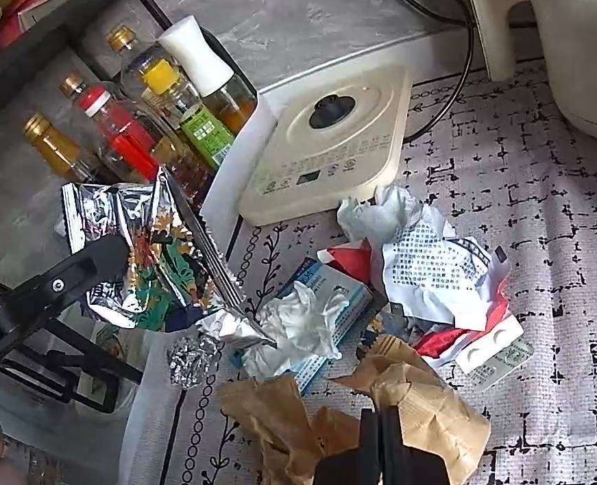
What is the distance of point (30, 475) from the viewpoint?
1.105 feet

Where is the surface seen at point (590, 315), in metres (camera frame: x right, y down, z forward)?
(0.169, 0.038, 0.201)

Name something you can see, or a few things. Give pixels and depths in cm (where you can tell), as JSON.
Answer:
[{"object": "wrapper", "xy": [153, 252], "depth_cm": 18.9}, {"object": "brown paper", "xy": [428, 409]}]

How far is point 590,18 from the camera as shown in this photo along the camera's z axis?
196 millimetres

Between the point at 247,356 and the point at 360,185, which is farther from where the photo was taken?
the point at 360,185

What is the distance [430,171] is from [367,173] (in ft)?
0.19

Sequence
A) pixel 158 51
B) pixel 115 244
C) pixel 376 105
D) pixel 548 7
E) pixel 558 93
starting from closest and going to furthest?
1. pixel 115 244
2. pixel 548 7
3. pixel 558 93
4. pixel 376 105
5. pixel 158 51

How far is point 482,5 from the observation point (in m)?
0.30

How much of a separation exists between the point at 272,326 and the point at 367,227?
0.11 metres

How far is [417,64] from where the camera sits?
0.46m

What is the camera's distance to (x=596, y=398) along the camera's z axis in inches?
6.73

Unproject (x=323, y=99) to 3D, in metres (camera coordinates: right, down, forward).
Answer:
(0.024, -0.162, 0.458)

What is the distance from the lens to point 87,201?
0.19 meters

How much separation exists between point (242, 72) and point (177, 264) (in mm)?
419

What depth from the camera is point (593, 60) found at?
0.721ft

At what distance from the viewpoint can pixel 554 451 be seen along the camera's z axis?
165 millimetres

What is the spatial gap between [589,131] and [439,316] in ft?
0.72

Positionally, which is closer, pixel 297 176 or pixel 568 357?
pixel 568 357
